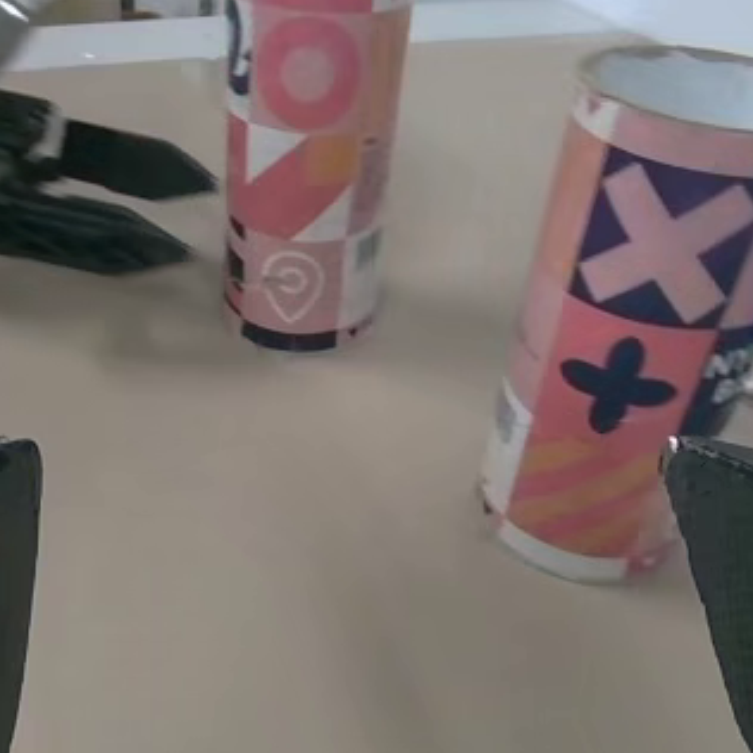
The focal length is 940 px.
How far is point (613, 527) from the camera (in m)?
0.275
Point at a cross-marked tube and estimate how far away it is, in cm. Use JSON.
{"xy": [651, 306], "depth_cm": 23.5}
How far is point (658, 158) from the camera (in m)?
0.217
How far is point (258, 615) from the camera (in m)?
0.274
